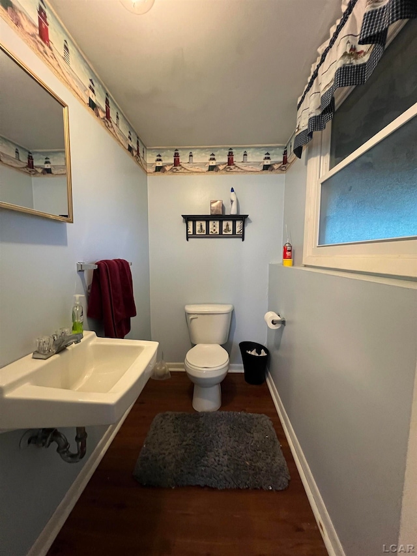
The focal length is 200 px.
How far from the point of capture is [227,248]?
6.73ft

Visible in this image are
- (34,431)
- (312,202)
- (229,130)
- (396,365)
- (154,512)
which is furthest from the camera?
(229,130)

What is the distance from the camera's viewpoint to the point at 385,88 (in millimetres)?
848

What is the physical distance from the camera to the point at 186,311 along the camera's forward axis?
1.97 m

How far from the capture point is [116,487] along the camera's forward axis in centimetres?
110

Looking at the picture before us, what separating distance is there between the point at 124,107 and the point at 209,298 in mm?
1716

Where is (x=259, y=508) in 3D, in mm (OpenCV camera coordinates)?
(257, 1160, 1009)

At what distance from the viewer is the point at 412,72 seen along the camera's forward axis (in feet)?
2.38

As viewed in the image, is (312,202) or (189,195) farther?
(189,195)

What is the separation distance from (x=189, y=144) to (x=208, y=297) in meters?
1.52

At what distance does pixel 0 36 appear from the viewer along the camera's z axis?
676 millimetres

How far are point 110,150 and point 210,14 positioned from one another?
88 cm

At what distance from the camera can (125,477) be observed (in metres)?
1.15

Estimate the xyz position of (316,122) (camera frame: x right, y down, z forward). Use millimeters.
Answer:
(609, -880, 1134)

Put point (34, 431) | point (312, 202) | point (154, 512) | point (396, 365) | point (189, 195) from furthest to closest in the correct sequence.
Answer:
1. point (189, 195)
2. point (312, 202)
3. point (154, 512)
4. point (34, 431)
5. point (396, 365)

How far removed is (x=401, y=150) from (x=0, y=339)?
162cm

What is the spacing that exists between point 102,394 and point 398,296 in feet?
3.04

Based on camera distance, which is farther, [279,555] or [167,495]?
[167,495]

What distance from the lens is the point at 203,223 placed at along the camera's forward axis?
6.61ft

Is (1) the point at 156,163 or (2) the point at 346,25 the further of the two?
(1) the point at 156,163

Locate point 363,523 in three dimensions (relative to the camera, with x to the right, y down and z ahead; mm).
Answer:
(530, 838, 685)

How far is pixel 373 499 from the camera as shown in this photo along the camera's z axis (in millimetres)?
641

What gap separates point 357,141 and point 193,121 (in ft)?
3.91
